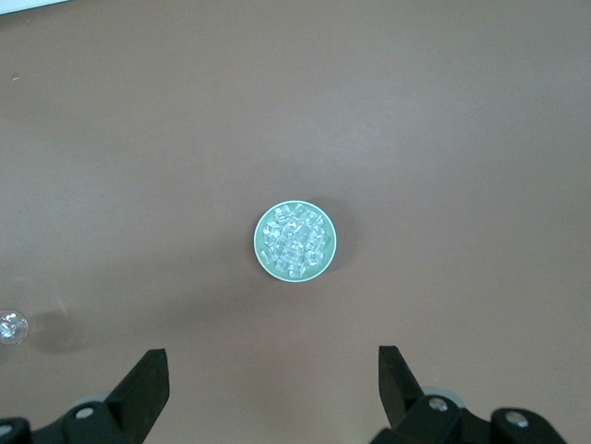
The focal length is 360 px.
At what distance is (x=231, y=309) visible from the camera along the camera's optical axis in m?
0.65

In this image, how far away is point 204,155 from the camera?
0.61m

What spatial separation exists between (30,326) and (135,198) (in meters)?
0.32

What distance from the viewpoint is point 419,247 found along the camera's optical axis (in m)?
0.63

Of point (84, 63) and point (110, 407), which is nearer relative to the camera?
point (110, 407)

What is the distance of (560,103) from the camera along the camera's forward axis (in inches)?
23.42

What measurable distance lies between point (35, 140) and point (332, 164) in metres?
0.52

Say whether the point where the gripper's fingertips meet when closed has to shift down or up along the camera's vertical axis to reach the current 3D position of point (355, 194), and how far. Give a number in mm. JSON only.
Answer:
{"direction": "up", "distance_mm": 109}

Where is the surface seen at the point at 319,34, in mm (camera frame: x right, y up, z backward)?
(36, 312, -588)

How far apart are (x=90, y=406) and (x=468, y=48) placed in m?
0.69

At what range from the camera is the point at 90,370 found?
0.67 m

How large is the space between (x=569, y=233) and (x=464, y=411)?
67.3cm

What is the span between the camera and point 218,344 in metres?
0.66

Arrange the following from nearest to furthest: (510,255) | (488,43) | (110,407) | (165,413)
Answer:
1. (110,407)
2. (488,43)
3. (510,255)
4. (165,413)

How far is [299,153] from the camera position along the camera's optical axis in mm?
612

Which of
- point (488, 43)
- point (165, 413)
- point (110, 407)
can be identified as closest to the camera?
point (110, 407)

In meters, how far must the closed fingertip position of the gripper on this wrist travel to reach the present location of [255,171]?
0.48

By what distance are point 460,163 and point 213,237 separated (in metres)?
0.45

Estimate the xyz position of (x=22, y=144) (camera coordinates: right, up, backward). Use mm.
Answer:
(-480, 137, -618)

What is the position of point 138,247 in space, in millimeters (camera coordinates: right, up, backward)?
(-283, -43, -636)

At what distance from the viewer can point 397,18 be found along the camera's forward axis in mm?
583

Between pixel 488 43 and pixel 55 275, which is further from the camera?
pixel 55 275

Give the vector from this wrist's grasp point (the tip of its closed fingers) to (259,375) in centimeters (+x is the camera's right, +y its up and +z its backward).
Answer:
(-6.1, -22.1, -49.7)

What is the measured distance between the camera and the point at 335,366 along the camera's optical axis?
65.7 cm

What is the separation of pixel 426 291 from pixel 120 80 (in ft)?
2.12

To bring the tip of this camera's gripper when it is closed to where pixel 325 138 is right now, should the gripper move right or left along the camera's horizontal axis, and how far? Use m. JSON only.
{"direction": "right", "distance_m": 0.058}
